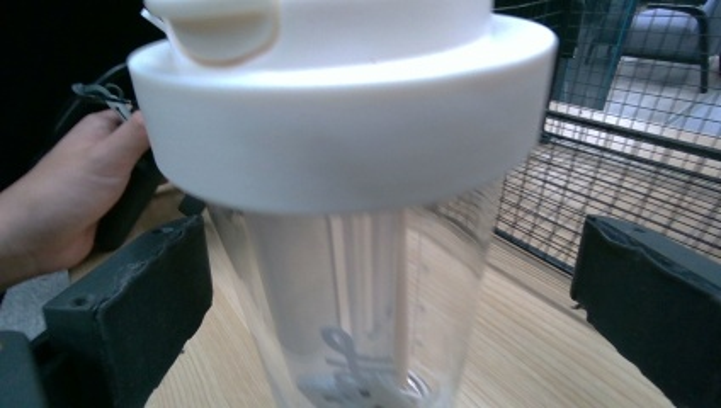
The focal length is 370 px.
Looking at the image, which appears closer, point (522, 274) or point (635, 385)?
point (635, 385)

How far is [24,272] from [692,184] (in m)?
0.523

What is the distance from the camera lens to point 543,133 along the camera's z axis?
1.411 feet

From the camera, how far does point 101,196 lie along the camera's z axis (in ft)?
0.764

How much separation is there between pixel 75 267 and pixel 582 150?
0.477 metres

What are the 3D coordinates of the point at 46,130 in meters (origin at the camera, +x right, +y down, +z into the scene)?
(-0.228, -0.054, 0.268)

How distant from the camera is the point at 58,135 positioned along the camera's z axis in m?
0.261

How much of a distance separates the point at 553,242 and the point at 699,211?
0.134 m

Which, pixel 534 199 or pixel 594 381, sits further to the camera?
pixel 534 199

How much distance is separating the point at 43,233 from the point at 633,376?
0.342 m

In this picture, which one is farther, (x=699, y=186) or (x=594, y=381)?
(x=699, y=186)

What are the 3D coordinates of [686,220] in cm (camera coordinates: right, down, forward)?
(25.4, 1.3, 28.6)

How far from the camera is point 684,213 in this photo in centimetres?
29.3

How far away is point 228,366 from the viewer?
0.199 metres

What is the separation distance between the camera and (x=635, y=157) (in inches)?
14.48

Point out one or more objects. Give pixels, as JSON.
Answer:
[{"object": "bottle", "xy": [357, 211]}]

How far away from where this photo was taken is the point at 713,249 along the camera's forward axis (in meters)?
0.256

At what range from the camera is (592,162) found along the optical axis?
374 millimetres
